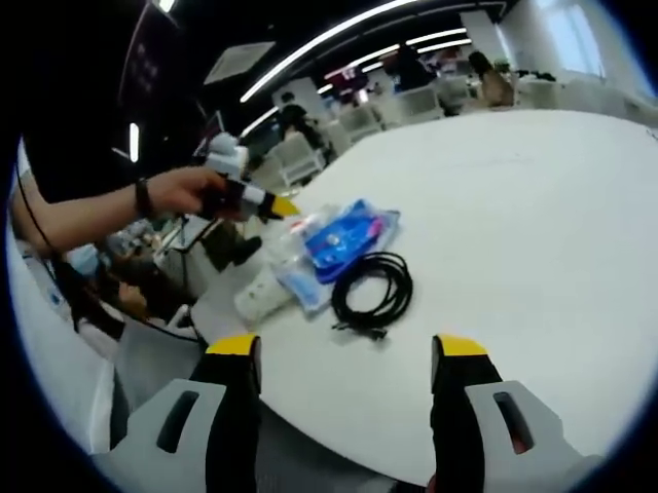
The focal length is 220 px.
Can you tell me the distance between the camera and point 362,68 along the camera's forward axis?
2847 millimetres

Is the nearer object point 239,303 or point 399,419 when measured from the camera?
point 399,419

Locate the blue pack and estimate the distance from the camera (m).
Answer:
[348,233], 0.356 m

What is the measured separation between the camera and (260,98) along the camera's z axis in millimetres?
3467

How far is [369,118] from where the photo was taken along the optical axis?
257.3 cm

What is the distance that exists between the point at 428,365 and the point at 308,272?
23.9 centimetres

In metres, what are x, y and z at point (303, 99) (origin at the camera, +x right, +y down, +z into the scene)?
(-0.646, -2.755, 3.524)

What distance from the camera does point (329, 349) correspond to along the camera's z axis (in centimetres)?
22.8

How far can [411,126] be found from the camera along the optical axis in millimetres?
944

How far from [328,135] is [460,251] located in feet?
11.294

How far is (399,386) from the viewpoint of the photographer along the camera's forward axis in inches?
6.35

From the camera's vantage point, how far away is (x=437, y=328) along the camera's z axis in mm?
191

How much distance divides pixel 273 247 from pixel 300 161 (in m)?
2.238

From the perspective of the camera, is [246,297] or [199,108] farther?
[199,108]

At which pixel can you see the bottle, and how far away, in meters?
(293, 231), 0.399 meters

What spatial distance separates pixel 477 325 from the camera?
169 millimetres

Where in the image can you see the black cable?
[372,291]

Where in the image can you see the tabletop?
(535,205)

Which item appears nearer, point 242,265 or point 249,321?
point 249,321

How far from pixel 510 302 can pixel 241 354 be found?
235mm

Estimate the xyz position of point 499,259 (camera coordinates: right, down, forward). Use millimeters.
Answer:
(194, 21, 210)
